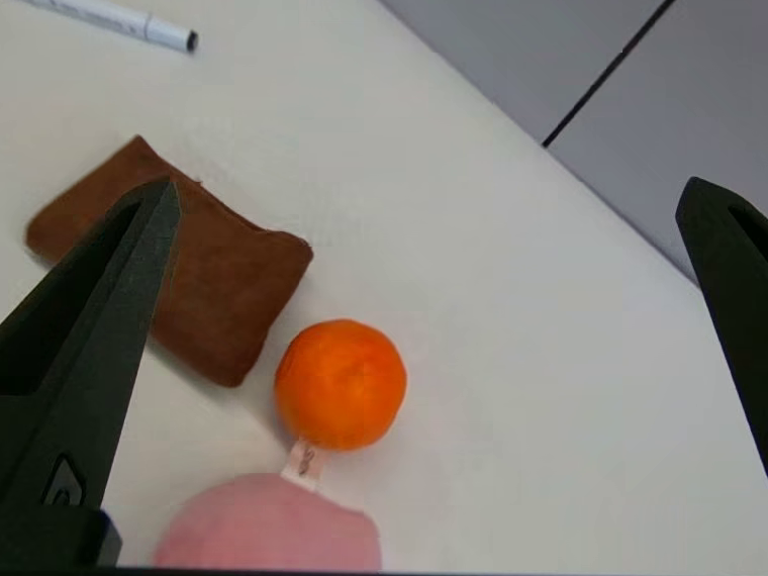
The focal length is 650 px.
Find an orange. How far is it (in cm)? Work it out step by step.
Position in the image: (339, 380)
Endpoints: (311, 442), (369, 327)
Size in pixels = sqrt((369 - 311)^2 + (442 - 327)^2) = 129 px
Physical size: about 7.2 cm
Distance from the camera = focal length * physical size / size in pixels = 650 * 7.2 / 129 = 36.3 cm
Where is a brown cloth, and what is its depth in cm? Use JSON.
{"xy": [240, 264], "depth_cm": 40.3}
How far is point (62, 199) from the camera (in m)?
0.405
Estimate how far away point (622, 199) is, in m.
0.517
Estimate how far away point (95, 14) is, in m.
0.506
